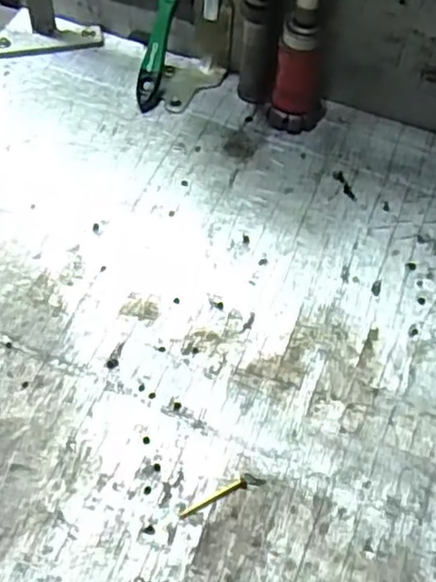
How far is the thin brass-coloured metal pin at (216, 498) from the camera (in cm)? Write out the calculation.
Edge pixels: (178, 516), (246, 481)
True span ≈ 5.0 cm
Span in the image = √((246 - 178)² + (516 - 481)²) = 76 px
Focal length ≈ 680 px
Depth = focal length · true span / span in the image = 680 · 5.0 / 76 = 44.7 cm
